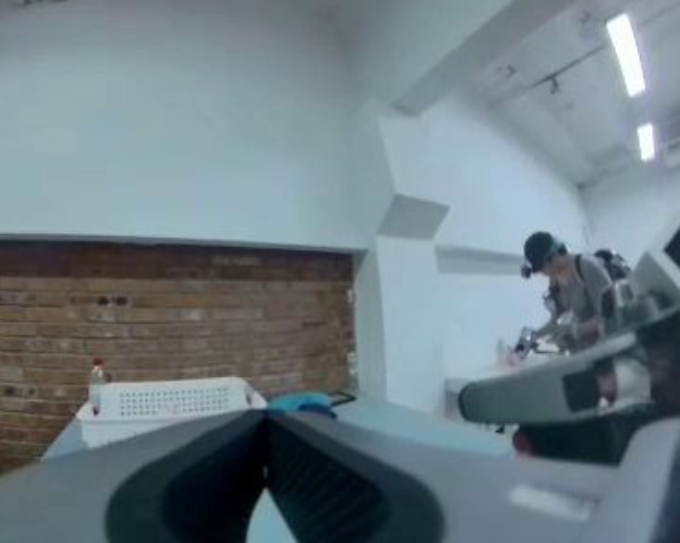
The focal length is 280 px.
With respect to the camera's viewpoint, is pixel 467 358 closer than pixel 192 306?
No

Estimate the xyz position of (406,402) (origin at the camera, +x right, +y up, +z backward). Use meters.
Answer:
(0.331, -0.604, -1.272)

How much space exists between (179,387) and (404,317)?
1.027 meters

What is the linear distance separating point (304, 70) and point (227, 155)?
0.764 m

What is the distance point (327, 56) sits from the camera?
57.99 inches

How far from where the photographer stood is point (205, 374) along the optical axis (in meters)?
0.956

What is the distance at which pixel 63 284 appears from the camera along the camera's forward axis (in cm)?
68.7

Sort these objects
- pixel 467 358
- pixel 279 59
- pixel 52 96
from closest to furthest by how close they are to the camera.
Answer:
pixel 52 96
pixel 279 59
pixel 467 358

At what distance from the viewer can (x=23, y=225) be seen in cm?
53.0

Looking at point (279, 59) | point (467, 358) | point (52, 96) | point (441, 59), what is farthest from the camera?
point (467, 358)

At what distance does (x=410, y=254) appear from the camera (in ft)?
4.704

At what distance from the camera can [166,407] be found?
0.560m

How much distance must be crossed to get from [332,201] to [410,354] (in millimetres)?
796

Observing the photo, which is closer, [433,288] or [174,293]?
[174,293]

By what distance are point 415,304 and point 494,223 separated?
1.218 metres

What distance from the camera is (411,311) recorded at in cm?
137.1

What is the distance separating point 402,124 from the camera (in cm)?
137.8

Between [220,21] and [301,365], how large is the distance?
1827 millimetres

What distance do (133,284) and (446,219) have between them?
5.594 ft

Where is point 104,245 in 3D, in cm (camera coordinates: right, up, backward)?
(-87.4, 10.6, -79.8)

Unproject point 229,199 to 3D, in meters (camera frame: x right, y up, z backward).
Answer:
(-0.412, 0.282, -0.987)

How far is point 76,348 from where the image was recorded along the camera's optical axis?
0.683 meters
